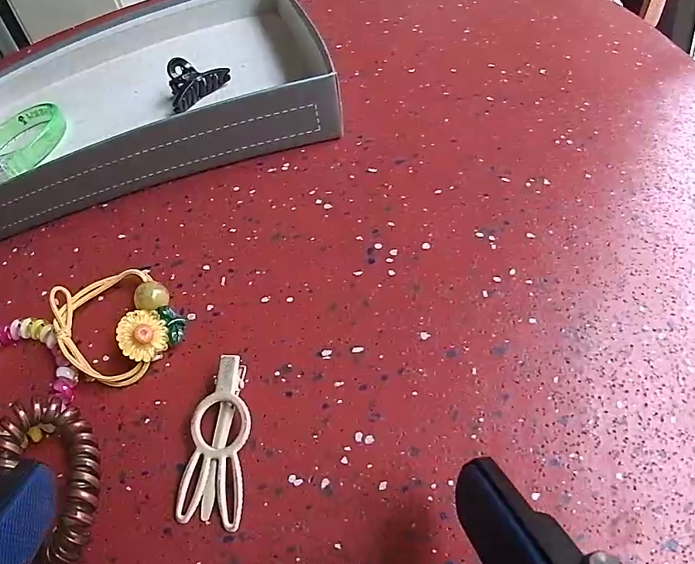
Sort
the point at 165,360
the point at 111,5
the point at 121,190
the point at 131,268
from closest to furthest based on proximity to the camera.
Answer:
the point at 165,360
the point at 131,268
the point at 121,190
the point at 111,5

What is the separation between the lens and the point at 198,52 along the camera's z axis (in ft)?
1.013

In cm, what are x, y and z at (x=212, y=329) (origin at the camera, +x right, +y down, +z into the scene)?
(-4.9, 1.7, 16.6)

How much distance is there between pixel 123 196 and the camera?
0.219 metres

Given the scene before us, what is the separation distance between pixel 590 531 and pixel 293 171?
18.6 cm

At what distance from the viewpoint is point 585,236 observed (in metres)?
0.180

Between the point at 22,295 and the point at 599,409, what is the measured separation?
24.4 cm

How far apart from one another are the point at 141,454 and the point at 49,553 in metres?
0.046

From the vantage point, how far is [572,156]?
210 mm

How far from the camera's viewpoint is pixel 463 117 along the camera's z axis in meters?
0.232

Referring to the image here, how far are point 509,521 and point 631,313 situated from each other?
11.0 centimetres

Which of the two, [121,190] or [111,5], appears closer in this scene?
[121,190]

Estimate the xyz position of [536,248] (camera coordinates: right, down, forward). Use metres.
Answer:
(0.075, -0.014, 0.178)

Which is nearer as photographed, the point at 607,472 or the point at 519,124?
the point at 607,472

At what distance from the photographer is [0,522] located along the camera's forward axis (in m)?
0.066

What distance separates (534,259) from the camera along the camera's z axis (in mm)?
175

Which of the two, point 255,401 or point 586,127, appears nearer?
point 255,401

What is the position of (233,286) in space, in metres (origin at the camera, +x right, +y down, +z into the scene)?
(-0.043, 0.002, 0.177)

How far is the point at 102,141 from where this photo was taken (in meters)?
0.189

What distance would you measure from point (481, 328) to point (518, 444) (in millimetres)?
42

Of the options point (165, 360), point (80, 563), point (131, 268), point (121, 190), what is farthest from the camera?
point (121, 190)

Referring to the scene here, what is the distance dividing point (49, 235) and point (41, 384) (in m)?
0.091

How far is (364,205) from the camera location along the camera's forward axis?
0.198m
